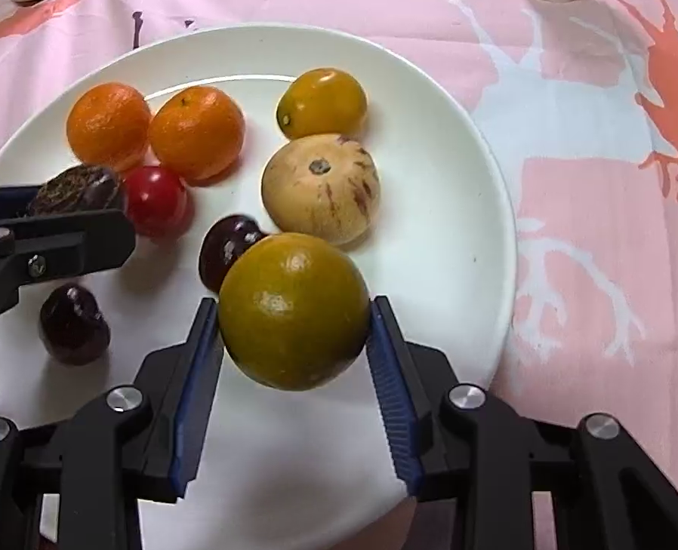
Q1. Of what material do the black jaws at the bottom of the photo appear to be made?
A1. The black jaws appear to be made mainly of plastic.

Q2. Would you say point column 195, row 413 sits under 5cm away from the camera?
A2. Nope

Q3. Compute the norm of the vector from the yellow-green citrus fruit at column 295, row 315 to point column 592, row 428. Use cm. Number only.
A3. 6.8

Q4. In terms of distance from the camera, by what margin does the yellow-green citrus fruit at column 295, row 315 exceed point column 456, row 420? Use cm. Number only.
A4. 2.8

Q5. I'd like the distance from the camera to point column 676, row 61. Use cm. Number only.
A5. 21.5

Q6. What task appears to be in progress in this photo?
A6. Grasping a round, yellow-green fruit

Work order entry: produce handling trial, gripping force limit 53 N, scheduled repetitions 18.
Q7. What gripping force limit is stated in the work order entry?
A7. 53 N

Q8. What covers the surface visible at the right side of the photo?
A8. A pink patterned cloth

